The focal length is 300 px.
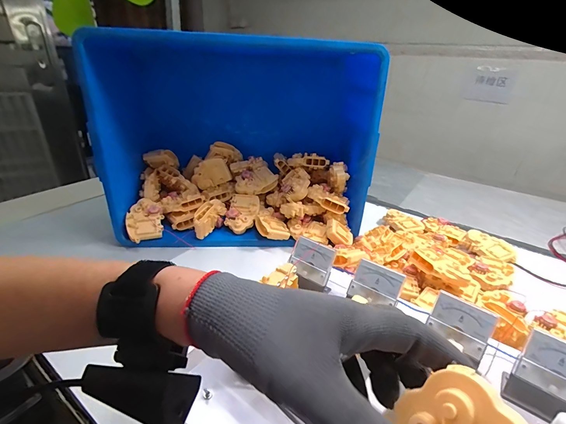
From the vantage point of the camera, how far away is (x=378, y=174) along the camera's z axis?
1127 millimetres

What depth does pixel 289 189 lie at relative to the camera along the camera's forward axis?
2.221ft

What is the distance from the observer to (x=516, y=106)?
1866 millimetres

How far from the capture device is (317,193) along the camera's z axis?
656 mm

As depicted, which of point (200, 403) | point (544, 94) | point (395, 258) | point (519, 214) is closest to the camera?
point (200, 403)

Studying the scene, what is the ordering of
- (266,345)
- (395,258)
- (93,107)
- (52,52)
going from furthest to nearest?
1. (52,52)
2. (395,258)
3. (93,107)
4. (266,345)

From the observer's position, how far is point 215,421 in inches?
11.83

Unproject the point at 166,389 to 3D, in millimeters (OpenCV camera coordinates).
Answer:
(-68, 103, 177)

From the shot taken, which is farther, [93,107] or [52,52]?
[52,52]

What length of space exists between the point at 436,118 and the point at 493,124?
0.364m

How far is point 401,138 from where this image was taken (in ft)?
8.086

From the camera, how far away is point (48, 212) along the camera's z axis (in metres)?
0.750

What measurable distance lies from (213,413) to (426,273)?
41.2 cm

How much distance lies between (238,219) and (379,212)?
0.412 meters

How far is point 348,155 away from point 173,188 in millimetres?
413

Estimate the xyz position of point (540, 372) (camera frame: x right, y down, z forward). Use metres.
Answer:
(0.262, 0.164, 0.310)

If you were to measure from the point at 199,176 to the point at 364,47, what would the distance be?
1.458ft

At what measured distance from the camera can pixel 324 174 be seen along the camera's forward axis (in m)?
0.728

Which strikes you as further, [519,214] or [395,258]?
[519,214]

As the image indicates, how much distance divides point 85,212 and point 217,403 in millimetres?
692

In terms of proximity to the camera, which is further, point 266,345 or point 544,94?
point 544,94

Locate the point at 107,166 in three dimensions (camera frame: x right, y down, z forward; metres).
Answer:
(-0.335, -0.087, 0.581)

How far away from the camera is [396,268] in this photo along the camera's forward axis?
58.3 centimetres
